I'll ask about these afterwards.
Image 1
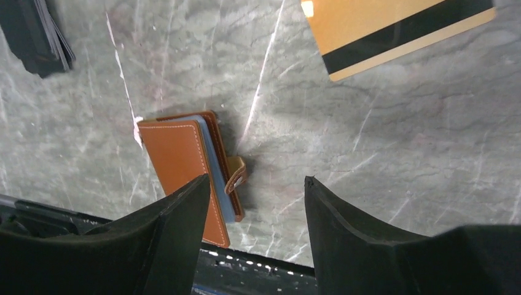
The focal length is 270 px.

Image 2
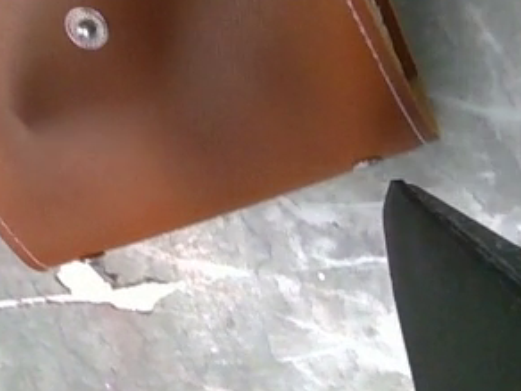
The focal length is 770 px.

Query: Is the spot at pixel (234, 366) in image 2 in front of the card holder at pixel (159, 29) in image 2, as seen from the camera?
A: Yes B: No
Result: B
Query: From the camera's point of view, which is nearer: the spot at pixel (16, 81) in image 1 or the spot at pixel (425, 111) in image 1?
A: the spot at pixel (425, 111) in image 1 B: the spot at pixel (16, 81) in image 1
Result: A
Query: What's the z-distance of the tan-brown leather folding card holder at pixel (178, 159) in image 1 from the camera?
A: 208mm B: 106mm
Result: A
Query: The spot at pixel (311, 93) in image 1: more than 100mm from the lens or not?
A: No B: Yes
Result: B
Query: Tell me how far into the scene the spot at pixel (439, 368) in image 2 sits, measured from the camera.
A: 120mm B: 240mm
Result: A
